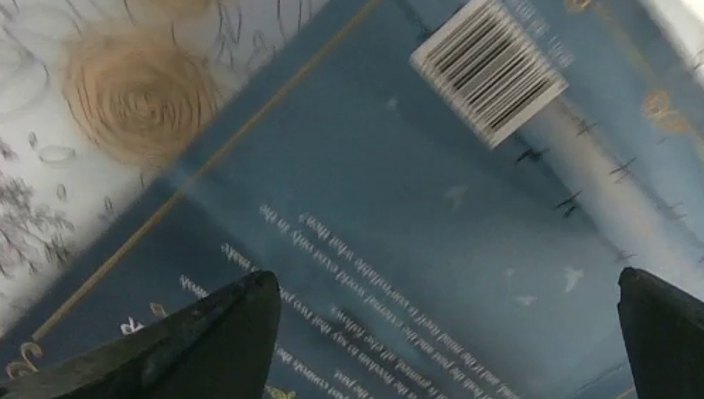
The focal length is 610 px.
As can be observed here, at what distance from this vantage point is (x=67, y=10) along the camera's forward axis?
0.16 metres

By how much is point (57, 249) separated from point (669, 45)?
0.18 m

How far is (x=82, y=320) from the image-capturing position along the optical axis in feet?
0.61

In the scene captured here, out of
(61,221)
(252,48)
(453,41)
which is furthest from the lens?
(61,221)

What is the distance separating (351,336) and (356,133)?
6.3 cm

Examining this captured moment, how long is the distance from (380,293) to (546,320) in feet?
0.16

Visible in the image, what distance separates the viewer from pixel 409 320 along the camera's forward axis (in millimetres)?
175

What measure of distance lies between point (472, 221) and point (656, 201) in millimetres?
49

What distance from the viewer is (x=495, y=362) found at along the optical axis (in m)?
0.18

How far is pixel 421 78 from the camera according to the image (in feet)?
0.47

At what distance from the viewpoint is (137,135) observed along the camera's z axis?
0.582ft

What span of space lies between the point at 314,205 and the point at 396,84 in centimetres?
3.9

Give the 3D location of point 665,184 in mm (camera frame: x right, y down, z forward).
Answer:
(81, -4, 147)

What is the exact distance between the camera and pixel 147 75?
0.554 ft

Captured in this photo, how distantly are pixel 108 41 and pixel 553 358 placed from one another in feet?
0.49

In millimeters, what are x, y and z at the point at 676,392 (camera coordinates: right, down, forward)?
(59, 36, 103)

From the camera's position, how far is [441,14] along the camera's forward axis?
13.6 cm

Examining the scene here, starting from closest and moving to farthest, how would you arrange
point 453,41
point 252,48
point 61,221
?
point 453,41 → point 252,48 → point 61,221

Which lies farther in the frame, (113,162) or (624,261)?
(113,162)

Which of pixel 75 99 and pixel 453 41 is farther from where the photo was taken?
pixel 75 99

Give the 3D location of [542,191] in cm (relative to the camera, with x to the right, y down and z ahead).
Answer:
(4.9, -0.2, 15.2)

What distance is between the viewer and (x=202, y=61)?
165mm

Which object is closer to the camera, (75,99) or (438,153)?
(438,153)
